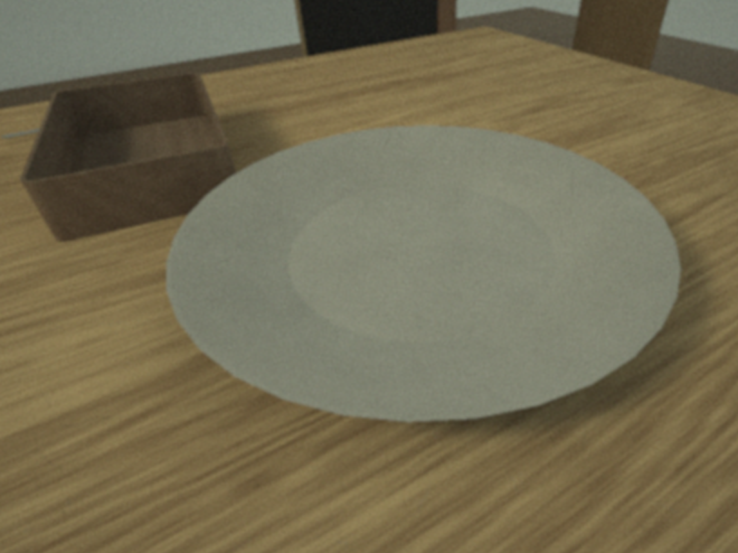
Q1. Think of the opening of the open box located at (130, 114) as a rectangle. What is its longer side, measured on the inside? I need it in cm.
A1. 17.6 centimeters

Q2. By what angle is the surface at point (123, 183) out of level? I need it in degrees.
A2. 90°

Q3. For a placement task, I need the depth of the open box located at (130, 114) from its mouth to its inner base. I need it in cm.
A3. 3.8 centimeters

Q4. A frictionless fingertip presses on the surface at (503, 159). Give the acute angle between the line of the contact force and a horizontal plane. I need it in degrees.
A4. 66°

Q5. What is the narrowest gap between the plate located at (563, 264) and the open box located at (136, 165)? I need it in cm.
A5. 0.8 centimeters

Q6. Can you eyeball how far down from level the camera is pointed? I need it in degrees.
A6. 39°

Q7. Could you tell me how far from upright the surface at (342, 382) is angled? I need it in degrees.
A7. 66°

